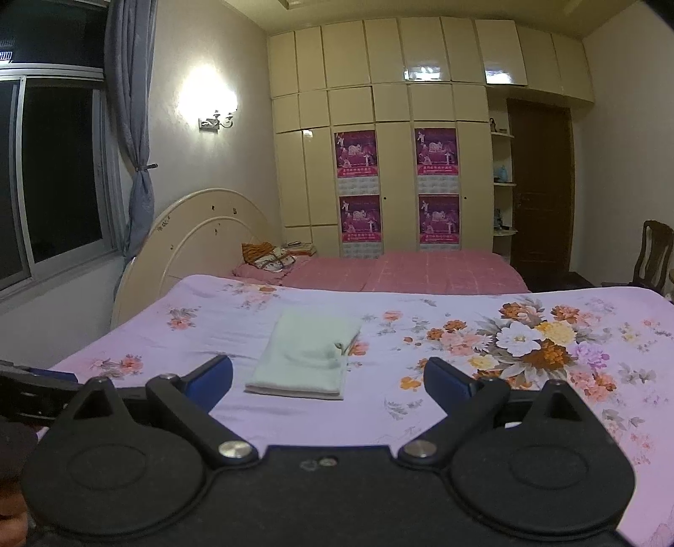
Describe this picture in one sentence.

A black gripper faces a folded pale cloth on a flower-patterned sheet in a bedroom with tall cream cabinets, a wall lamp and a window.

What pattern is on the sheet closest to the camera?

Colourful flowers

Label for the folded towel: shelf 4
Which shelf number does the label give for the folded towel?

The label gives shelf 4 for the folded towel.

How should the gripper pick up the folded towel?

Pinch all the layers together at one edge and lift slowly so it stays folded.

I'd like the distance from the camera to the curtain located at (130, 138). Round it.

118 cm

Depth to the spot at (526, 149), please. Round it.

271 cm

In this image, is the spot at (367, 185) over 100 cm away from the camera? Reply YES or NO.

YES

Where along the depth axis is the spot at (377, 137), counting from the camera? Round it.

266 cm

